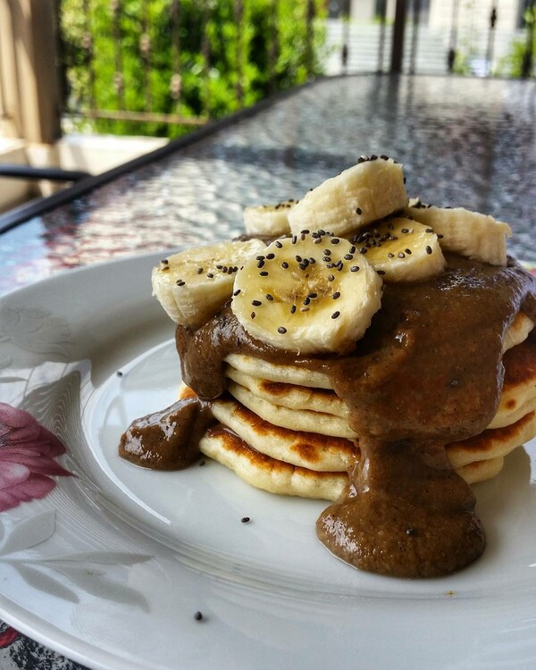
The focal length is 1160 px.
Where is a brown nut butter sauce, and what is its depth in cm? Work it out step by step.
Location: (388, 408)
Opposite edges: (123, 455), (502, 376)
Apparent size = √((502 - 123)² + (455 - 376)²) = 387 px
Real size ≈ 8.7 cm
Distance = focal length × real size / apparent size = 1160 × 8.7 / 387 = 26.1 cm
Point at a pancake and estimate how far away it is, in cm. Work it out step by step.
Location: (324, 380)
Opposite edges: (236, 369), (531, 329)
Apparent size = √((531 - 236)² + (369 - 329)²) = 298 px
Real size ≈ 7.1 cm
Distance = focal length × real size / apparent size = 1160 × 7.1 / 298 = 27.6 cm
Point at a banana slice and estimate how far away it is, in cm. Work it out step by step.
Location: (308, 295)
Opposite edges: (233, 297), (380, 291)
Apparent size = √((380 - 233)² + (297 - 291)²) = 147 px
Real size ≈ 3.3 cm
Distance = focal length × real size / apparent size = 1160 × 3.3 / 147 = 26.0 cm
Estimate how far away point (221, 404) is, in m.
0.298
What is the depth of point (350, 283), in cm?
26.2
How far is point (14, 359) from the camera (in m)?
0.313
